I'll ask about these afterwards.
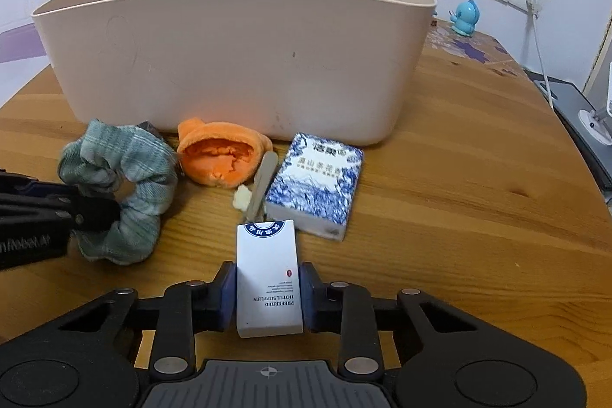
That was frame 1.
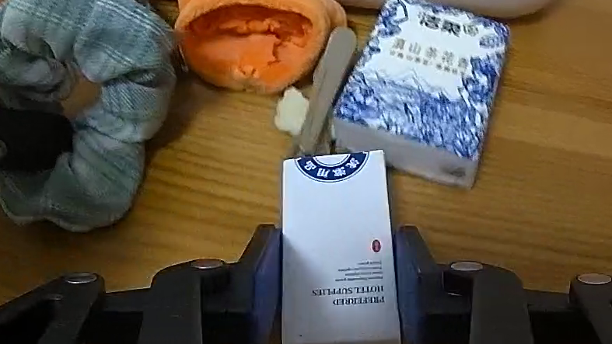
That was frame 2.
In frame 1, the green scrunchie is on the left.
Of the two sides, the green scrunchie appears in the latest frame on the left.
